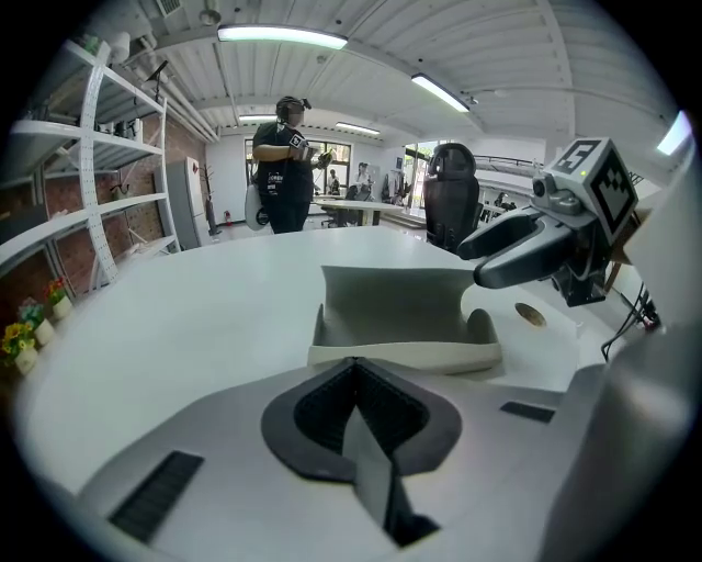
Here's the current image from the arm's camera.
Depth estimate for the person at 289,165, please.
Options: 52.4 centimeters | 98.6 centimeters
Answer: 98.6 centimeters
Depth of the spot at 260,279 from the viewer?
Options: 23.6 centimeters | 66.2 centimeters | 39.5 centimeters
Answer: 23.6 centimeters
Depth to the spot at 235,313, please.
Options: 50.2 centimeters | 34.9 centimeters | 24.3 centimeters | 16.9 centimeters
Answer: 16.9 centimeters
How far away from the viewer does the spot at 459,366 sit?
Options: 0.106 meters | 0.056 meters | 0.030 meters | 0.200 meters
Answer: 0.106 meters
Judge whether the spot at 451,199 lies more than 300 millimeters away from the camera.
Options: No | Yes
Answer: Yes
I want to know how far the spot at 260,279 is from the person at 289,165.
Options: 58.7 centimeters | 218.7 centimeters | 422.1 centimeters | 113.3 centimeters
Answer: 113.3 centimeters
